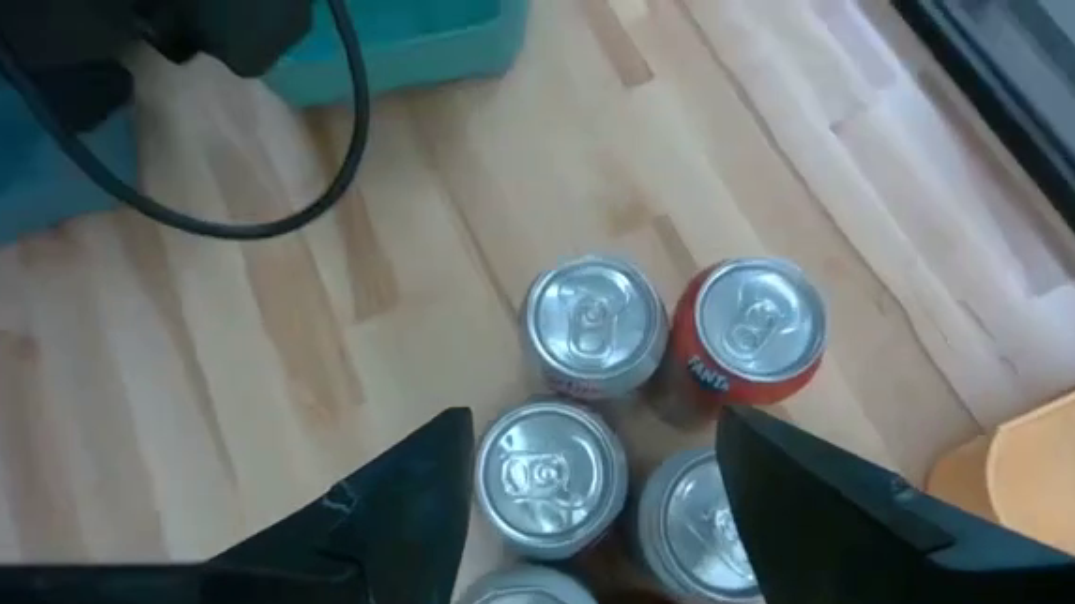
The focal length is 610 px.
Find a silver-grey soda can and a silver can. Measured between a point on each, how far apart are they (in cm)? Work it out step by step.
Silver-grey soda can: pixel (689, 541), depth ≈ 22.7 cm
Silver can: pixel (591, 317), depth ≈ 25.0 cm
Offset in the image plane ≈ 9.0 cm
Depth offset = 25.0 − 22.7 = 2.3 cm
Straight-line distance = √(offset in the image plane² + depth offset²) = √(9.0² + 2.3²) = 9.3 cm
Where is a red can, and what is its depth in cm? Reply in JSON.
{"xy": [751, 321], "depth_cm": 24.9}
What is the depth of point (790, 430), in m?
0.09
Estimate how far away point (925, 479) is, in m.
0.35
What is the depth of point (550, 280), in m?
0.26
